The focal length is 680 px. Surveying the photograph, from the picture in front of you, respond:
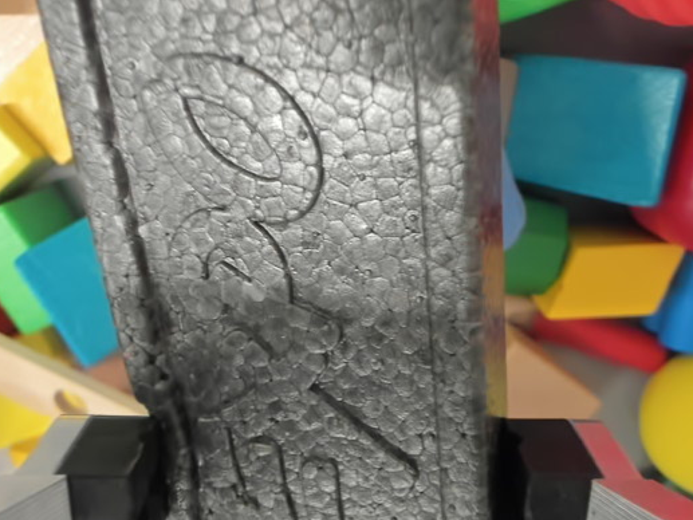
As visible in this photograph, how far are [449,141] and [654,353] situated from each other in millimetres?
231

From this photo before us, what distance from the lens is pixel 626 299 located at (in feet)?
0.827

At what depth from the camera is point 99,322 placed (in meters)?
0.242

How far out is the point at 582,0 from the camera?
24.9cm

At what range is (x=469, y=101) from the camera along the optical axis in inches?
3.48

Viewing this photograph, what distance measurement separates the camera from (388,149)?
0.093m

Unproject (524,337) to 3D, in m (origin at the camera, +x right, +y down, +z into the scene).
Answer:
(0.070, 0.030, 0.266)

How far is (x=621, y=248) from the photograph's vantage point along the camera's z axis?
9.64 inches

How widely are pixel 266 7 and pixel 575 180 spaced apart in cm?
17.1

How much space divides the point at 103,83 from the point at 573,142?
177 mm

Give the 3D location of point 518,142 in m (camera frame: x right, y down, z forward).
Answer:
(0.063, -0.043, 0.248)

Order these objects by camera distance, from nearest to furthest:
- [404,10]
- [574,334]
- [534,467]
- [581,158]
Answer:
[404,10]
[534,467]
[581,158]
[574,334]

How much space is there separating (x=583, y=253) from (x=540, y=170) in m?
0.034

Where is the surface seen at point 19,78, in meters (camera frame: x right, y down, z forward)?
(-0.112, -0.062, 0.237)

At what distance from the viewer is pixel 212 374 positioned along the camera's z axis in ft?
0.368

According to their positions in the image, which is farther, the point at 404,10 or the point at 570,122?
the point at 570,122

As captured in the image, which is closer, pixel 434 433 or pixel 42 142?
pixel 434 433

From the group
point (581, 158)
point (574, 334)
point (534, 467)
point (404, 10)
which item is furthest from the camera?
point (574, 334)

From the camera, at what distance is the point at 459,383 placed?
0.338 ft

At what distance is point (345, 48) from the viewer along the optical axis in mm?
89

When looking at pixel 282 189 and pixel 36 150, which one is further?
pixel 36 150

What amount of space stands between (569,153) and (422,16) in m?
0.164

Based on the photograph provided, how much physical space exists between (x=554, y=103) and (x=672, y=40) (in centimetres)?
6.0
